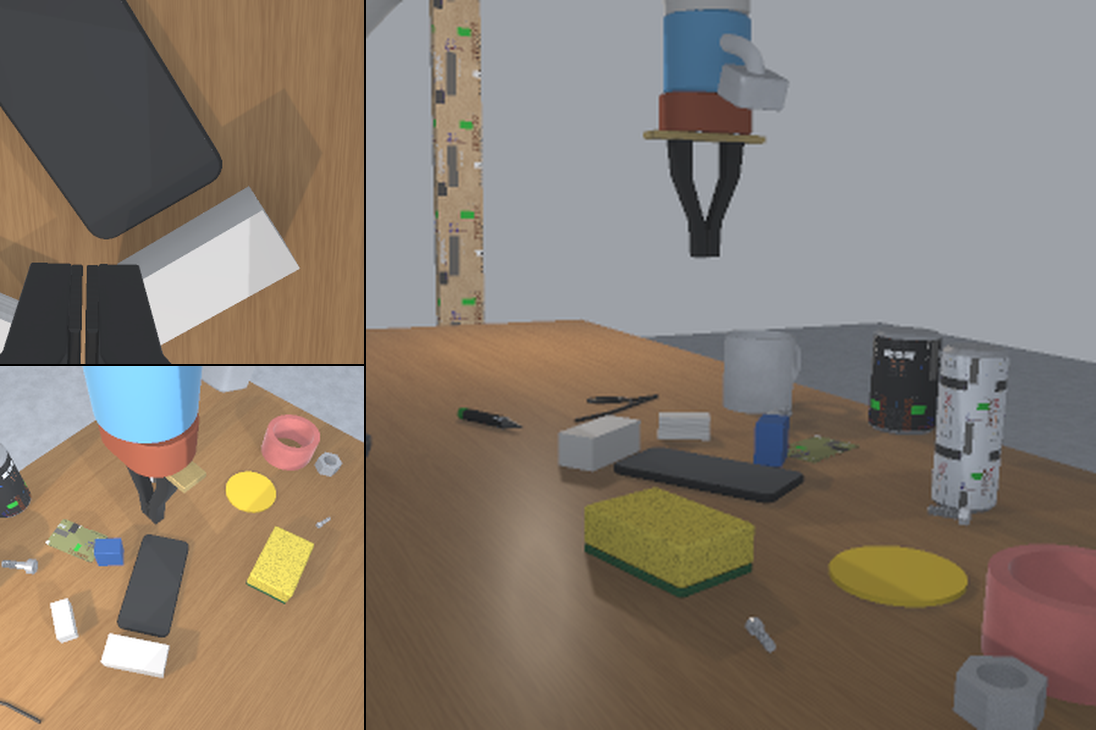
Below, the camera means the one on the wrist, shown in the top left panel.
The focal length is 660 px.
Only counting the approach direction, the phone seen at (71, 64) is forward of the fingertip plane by 18.8 centimetres.
